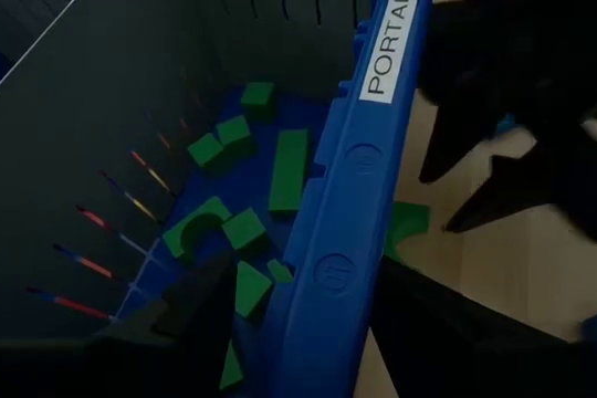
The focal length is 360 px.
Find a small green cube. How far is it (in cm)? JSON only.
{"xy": [259, 100], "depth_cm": 31.9}
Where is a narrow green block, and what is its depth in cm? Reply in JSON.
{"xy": [293, 139], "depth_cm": 30.0}
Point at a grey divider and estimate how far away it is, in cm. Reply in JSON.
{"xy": [54, 128], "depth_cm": 21.0}
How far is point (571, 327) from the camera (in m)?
0.24
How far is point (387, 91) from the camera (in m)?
0.10
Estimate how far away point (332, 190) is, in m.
0.09
